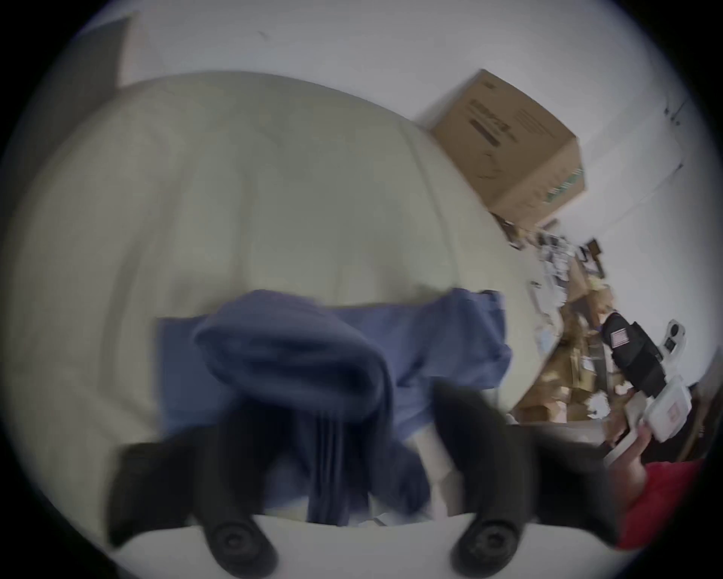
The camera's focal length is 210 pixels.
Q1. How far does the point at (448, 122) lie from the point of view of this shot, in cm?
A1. Around 80.9 cm.

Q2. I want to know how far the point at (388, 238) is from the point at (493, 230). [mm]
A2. Around 554 mm.

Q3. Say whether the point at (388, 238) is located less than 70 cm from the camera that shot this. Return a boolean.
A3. True

